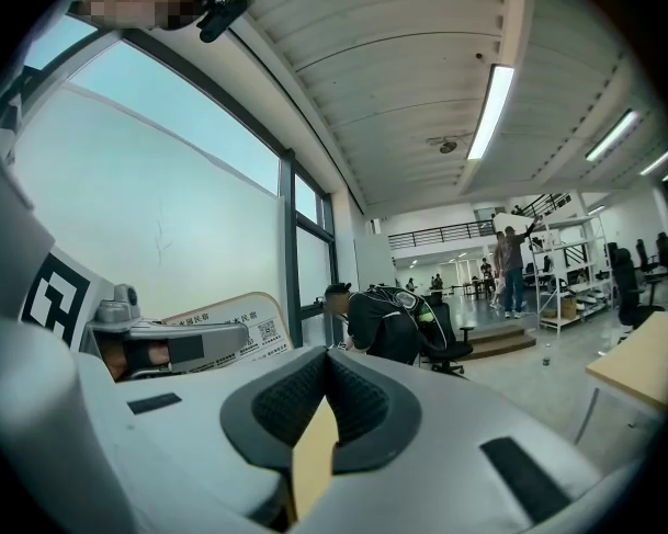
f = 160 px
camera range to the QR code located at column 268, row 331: 16.4cm
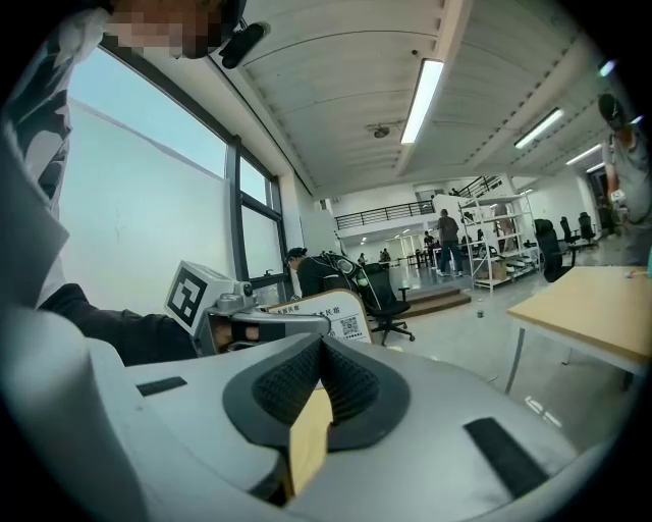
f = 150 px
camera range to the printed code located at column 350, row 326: 16.6cm
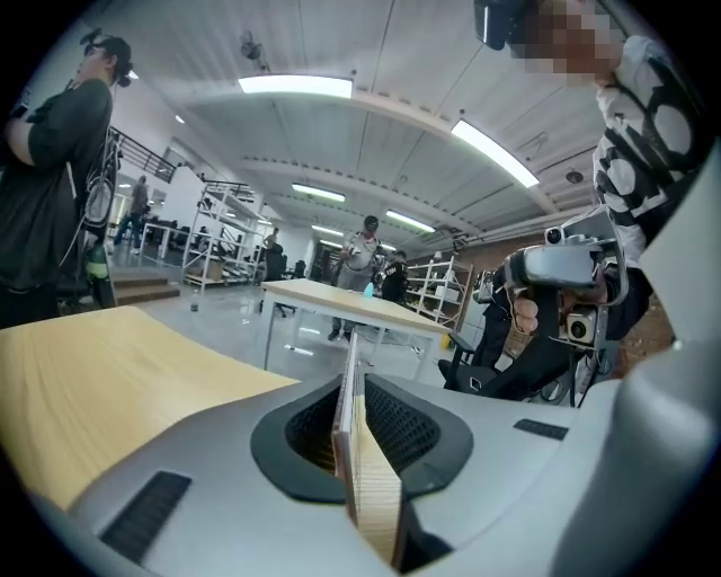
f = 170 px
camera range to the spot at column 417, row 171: 236.8cm
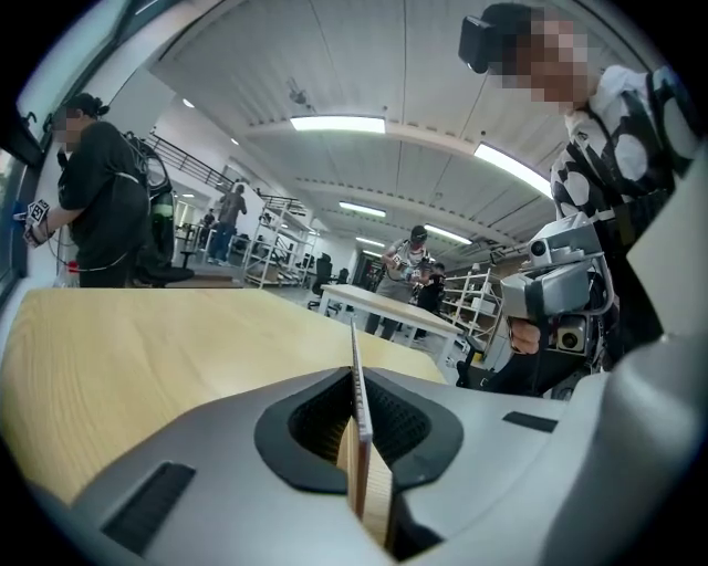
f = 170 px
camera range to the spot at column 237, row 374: 15.9cm
